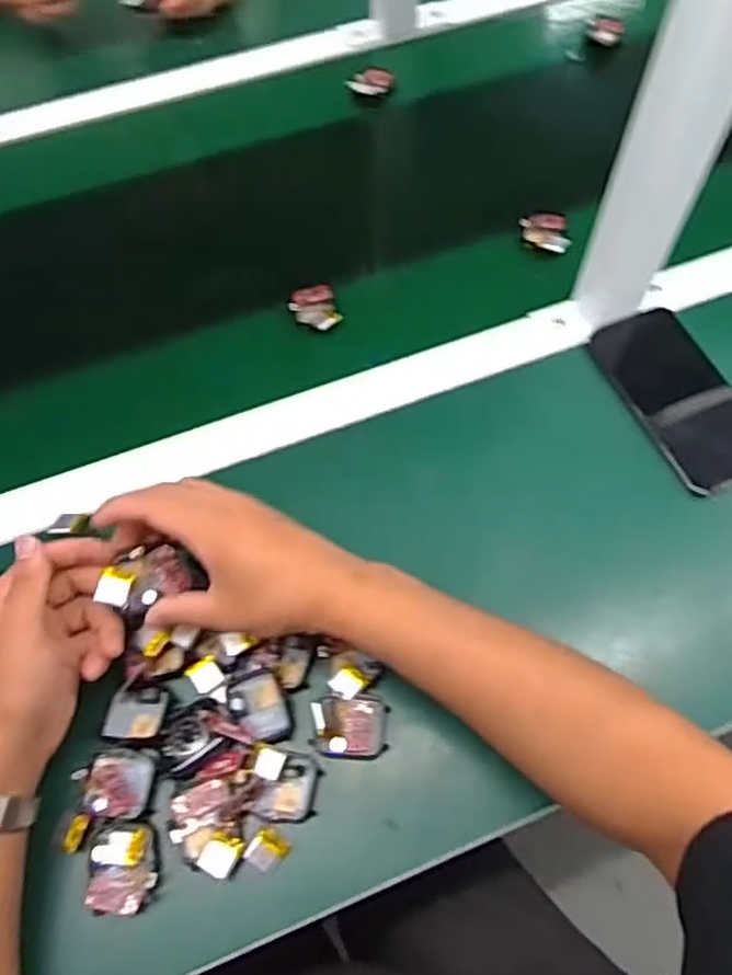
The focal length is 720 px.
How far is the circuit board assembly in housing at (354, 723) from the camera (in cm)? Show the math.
Opposite edges: (312, 717), (388, 717)
Real span ≈ 4.7 cm
Span in pixels = 388 − 312 = 76 px
Depth = focal length × real span / span in pixels = 720 × 4.7 / 76 = 44.5 cm
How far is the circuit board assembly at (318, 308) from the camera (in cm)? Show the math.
Opposite edges: (307, 287), (324, 332)
Real span ≈ 4.1 cm
Span in pixels = √((324 − 307)² + (332 − 287)²) = 48 px
Depth = focal length × real span / span in pixels = 720 × 4.1 / 48 = 61.5 cm
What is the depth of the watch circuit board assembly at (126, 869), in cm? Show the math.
Opposite edges: (122, 823), (122, 916)
Real span ≈ 5.3 cm
Span in pixels = 916 − 823 = 93 px
Depth = focal length × real span / span in pixels = 720 × 5.3 / 93 = 41.0 cm
